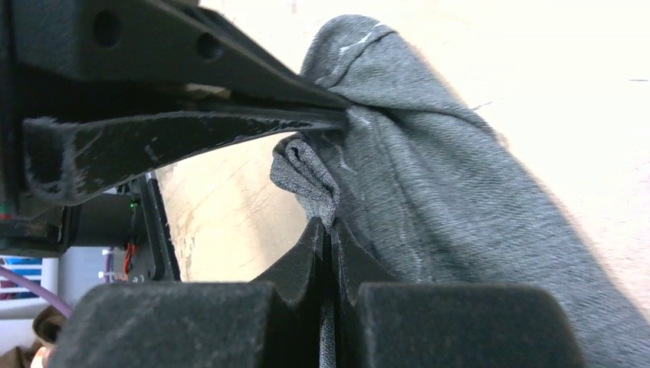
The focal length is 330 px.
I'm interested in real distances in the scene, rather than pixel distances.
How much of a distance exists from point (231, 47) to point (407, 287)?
102 mm

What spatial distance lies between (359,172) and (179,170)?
26.5 centimetres

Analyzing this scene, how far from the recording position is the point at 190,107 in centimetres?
10.8

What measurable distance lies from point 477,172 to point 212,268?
9.14 inches

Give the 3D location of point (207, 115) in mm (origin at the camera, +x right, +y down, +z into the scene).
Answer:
(-42, -25, 113)

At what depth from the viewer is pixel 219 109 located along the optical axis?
0.118 metres

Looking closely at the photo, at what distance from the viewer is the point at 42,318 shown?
21.84 inches

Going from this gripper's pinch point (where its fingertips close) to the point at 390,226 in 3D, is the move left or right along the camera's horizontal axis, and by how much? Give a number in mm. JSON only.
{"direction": "right", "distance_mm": 28}

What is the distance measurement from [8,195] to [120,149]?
2.6cm

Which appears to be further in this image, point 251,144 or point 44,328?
point 44,328

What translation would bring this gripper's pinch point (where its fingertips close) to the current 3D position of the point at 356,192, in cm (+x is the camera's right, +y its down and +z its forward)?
(1.4, -1.4, 1.0)

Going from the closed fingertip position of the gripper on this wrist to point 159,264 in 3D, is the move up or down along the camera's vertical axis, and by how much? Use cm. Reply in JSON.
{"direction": "down", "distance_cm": 6.2}

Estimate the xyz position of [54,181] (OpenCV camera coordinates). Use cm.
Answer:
(-6.8, -0.2, 8.1)

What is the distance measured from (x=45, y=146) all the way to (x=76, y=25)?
0.095 feet

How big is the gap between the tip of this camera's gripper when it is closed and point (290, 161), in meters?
0.034

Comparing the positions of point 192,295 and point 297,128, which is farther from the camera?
point 297,128

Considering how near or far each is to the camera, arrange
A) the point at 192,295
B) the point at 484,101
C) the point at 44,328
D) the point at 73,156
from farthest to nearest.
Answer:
the point at 44,328
the point at 484,101
the point at 73,156
the point at 192,295

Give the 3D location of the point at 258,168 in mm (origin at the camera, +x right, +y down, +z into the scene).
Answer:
(-55, -16, 254)

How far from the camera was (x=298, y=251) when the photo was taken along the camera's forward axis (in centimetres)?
10.1

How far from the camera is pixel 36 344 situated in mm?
561

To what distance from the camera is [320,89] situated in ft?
0.491

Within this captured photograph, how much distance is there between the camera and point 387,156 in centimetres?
15.2

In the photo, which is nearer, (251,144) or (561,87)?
(561,87)

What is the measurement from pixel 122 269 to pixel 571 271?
1.492ft

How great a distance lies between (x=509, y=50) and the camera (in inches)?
5.47

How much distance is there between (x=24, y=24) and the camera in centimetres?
6.7

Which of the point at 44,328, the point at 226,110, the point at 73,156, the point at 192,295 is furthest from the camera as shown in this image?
the point at 44,328
